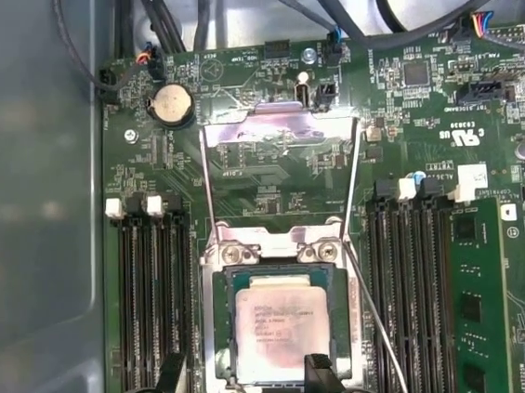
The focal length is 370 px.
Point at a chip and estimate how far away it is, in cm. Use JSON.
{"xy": [416, 75], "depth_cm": 18.1}
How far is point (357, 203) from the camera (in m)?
0.18
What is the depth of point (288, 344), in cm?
17.2
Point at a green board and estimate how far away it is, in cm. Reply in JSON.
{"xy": [418, 131], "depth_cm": 17.9}
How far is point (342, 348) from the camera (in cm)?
17.5
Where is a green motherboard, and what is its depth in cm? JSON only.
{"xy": [443, 267], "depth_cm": 16.9}
